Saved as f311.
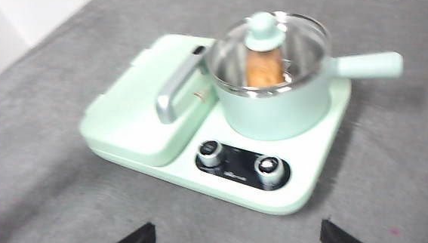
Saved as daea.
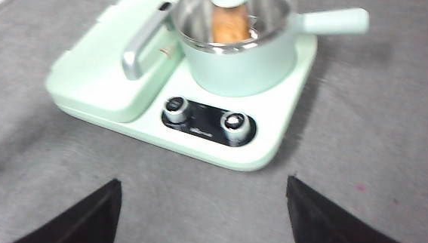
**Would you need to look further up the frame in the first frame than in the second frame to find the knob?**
no

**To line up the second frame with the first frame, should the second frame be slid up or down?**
down

